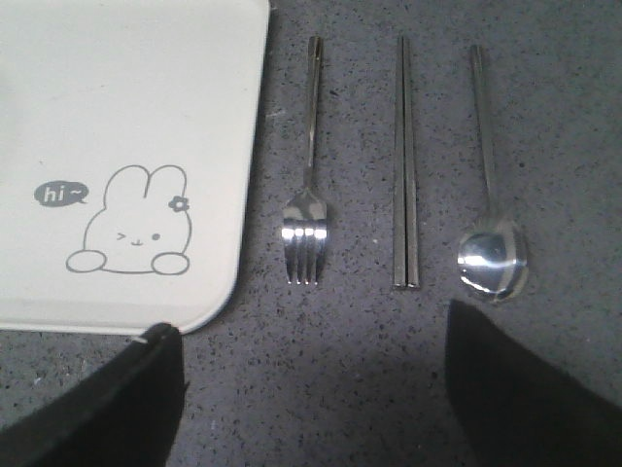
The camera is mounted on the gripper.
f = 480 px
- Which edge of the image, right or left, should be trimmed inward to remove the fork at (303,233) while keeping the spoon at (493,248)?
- left
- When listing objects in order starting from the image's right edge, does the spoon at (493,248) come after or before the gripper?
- before
